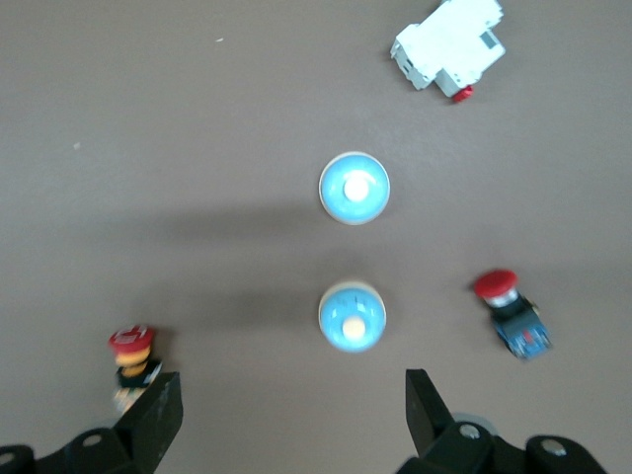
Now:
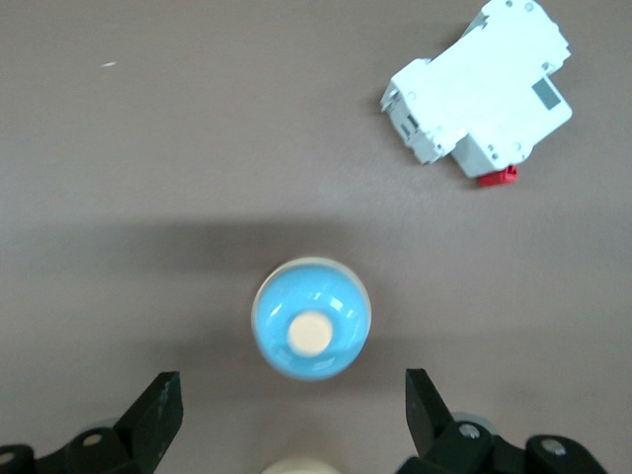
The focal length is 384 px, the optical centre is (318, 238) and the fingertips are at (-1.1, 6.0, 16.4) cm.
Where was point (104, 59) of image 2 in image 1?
[215, 36]
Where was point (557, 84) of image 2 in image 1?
[495, 33]
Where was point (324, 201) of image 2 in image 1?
[358, 118]
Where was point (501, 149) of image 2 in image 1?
[461, 76]
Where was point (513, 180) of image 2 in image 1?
[470, 94]
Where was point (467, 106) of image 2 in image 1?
[441, 50]
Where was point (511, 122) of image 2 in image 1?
[467, 59]
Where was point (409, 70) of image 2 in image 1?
[406, 31]
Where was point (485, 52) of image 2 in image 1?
[451, 17]
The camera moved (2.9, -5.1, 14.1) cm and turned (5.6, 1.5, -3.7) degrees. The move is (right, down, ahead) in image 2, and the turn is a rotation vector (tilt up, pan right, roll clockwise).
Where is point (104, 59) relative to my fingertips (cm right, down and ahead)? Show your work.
Same point in image 1: (215, 36)
Lens distortion: small
With the camera's turn undone = (215, 36) rotated by (-5.6, -1.5, 3.7) degrees = (221, 74)
Parallax in x = 221 − 104 = 117 px
Pixels from centre = 221 − 318 = -97 px
Depth = (focal length × move right − pixels from centre × move ahead) / parallax = (384 × 2.9 − (-97) × 14.1) / 117 = (1113.6 − (-1367.7)) / 117 = 2481.3 / 117 = 21.2 cm
Right of the camera ≈ -12.0 cm
Down from the camera ≈ -10.0 cm
From the fingertips = (right, down, depth) − fingertips = (-12.0, -10.0, 21.2) − (-1.1, 6.0, 16.4) = (-10.9, -16.0, 4.8) cm
Is that point where the fingertips would close? no
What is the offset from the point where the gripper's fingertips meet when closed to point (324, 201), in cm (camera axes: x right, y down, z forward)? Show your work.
Same point in image 1: (358, 118)
Lens distortion: small
With the camera's turn undone = (358, 118) rotated by (-5.6, -1.5, 3.7) degrees = (353, 161)
Parallax in y = 161 − 201 = -40 px
Pixels from centre = 161 − 238 = -77 px
Depth = (focal length × move down − pixels from centre × move ahead) / parallax = (384 × (-5.1) − (-77) × 14.1) / (-40) = (-1958.4 − (-1085.7)) / (-40) = -872.7 / (-40) = 21.8 cm
Right of the camera = (x − centre x) × depth / focal length = (324 − 318) × 21.8 / 384 = 0.3 cm
Down from the camera = (y − centre y) × depth / focal length = (201 − 238) × 21.8 / 384 = -2.1 cm
From the fingertips = (right, down, depth) − fingertips = (0.3, -2.1, 21.8) − (-1.1, 6.0, 16.4) = (1.4, -8.1, 5.4) cm
Is that point where the fingertips would close? no
